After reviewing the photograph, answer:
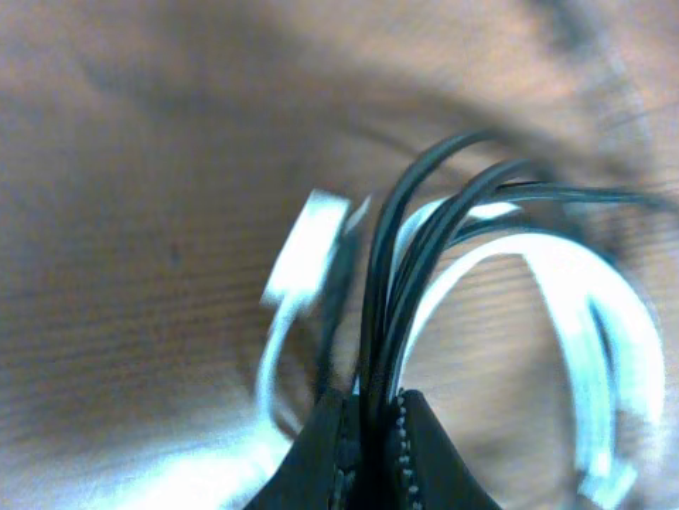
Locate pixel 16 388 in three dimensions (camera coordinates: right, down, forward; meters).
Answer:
(-0.076, 0.032, 0.114)

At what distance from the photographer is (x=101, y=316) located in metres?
0.12

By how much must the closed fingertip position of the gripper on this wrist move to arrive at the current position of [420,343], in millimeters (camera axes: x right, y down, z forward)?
(19, -6, 49)

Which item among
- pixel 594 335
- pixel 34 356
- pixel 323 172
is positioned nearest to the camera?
pixel 34 356

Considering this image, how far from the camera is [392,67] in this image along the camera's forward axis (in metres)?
0.15

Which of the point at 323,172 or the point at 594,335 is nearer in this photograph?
the point at 323,172

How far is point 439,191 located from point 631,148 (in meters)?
0.09

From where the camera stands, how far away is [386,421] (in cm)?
9.0

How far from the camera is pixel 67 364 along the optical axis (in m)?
0.12

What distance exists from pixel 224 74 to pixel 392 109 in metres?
0.05

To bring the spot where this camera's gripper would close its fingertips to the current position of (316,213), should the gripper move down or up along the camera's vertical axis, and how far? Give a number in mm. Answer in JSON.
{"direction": "up", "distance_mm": 46}

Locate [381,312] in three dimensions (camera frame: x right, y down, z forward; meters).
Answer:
(0.010, 0.014, 0.112)

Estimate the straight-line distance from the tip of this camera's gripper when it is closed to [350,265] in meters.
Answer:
0.05

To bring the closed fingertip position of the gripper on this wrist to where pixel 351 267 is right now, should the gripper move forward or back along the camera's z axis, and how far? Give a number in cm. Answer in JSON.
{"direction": "forward", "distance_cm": 4.4}

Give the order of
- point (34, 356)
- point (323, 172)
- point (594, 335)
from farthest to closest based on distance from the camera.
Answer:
point (594, 335) → point (323, 172) → point (34, 356)

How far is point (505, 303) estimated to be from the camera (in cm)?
15.2

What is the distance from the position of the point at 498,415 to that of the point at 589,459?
0.146 ft

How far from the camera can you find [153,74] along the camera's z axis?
125 mm

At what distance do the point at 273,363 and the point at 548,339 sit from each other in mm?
95

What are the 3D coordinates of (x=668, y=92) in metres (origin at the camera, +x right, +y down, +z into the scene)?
(0.139, -0.068, 0.182)

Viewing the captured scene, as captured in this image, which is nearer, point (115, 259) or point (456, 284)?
point (115, 259)

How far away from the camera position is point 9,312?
11.4 centimetres

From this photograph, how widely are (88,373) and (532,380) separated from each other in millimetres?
135

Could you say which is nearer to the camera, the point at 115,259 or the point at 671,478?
the point at 115,259

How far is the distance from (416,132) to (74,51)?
0.316 ft

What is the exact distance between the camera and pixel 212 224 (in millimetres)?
128

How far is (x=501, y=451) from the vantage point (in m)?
0.15
